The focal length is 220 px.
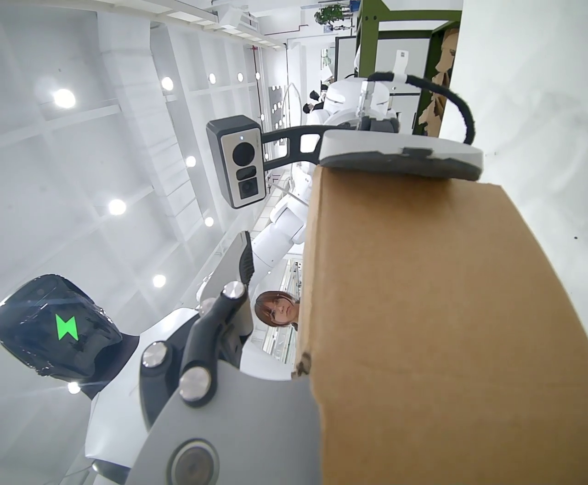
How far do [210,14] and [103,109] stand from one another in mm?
2535

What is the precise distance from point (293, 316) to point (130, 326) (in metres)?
3.751

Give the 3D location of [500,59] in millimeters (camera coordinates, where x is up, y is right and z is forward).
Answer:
(246, 306, 270)

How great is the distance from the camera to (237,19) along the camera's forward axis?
3.869 metres

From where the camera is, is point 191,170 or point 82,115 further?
point 191,170

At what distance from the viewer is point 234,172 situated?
0.163 meters

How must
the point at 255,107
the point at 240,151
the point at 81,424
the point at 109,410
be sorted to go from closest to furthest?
1. the point at 240,151
2. the point at 109,410
3. the point at 81,424
4. the point at 255,107

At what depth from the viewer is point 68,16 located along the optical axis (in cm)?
242.0

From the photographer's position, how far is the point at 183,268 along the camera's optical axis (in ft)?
14.591

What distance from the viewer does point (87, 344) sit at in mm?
398

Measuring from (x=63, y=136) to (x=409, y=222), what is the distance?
13.587 feet

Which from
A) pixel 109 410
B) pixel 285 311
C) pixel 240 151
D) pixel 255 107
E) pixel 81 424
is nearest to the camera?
pixel 240 151

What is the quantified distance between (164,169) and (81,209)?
1432 millimetres

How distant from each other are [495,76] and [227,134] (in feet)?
1.344

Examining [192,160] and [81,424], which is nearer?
[81,424]

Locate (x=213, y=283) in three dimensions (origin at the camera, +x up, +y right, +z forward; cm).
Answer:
(-2.2, -3.2, 9.4)

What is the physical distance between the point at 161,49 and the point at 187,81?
1.980 ft

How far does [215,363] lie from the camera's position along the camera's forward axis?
0.062 m

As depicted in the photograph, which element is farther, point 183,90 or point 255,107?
point 255,107

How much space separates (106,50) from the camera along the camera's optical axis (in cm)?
285.5

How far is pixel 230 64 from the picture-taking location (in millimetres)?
5028

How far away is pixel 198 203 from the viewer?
15.758 ft

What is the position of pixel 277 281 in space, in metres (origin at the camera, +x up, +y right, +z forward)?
(-1.251, -0.262, 5.523)
